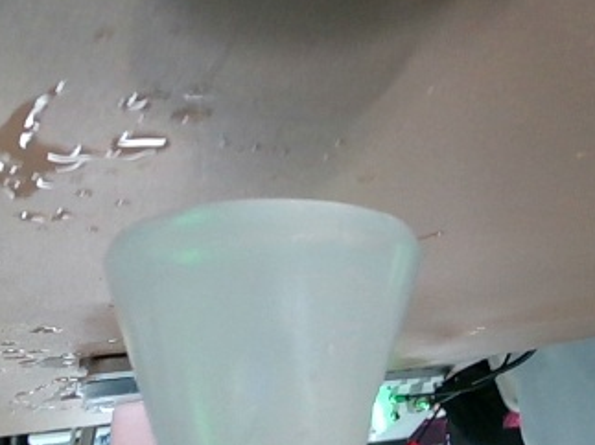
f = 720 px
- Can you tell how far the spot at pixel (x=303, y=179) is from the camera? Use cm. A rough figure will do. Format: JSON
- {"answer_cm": 26}
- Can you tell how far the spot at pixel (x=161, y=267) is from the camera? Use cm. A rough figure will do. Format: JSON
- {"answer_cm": 13}
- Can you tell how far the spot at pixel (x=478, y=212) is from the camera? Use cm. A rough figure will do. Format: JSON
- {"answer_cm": 33}
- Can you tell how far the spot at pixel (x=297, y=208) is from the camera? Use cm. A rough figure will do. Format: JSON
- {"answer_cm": 13}
